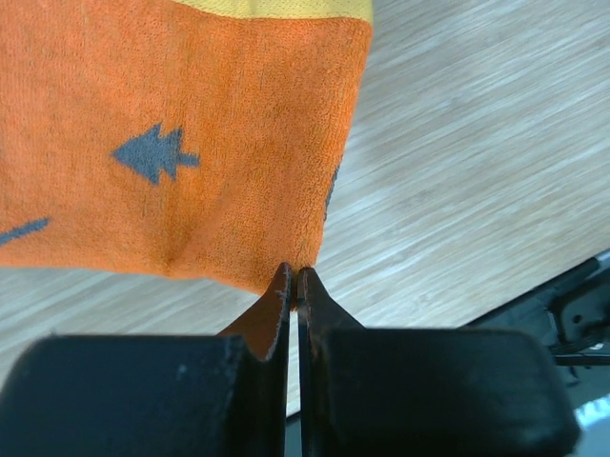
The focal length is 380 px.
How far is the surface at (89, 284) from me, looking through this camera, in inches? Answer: ~7.5 inches
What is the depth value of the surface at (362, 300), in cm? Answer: ~22.1 centimetres
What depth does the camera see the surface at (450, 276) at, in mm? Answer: ~227 millimetres
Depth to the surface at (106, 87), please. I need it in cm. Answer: ~16.6 centimetres
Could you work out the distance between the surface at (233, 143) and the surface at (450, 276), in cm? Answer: ~14.9 centimetres
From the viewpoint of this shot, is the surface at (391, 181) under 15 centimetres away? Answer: no
